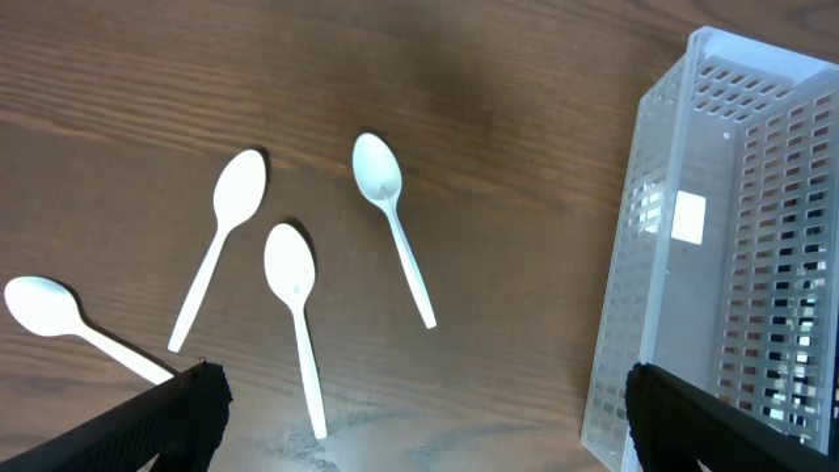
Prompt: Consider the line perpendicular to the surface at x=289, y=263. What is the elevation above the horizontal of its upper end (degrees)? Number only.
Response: 84

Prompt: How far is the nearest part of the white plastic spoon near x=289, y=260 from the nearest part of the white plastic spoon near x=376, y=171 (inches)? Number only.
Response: 2

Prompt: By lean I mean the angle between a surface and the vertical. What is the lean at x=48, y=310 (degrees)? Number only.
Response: 89

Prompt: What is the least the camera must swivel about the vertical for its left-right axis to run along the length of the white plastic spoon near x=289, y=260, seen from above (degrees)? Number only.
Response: 84

